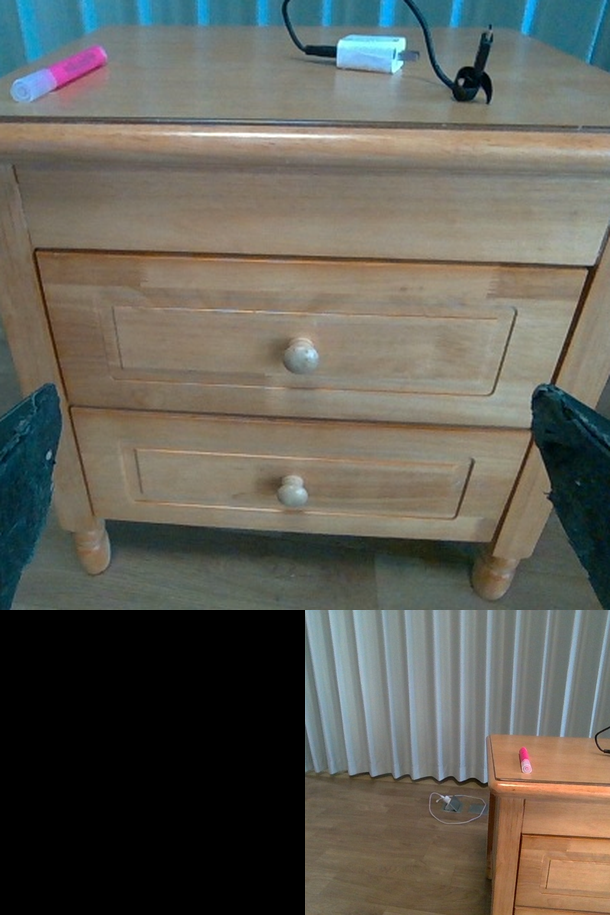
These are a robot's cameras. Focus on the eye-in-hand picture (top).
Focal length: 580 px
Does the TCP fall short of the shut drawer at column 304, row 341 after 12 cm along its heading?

Yes

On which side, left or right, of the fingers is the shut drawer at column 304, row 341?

Looks like right.

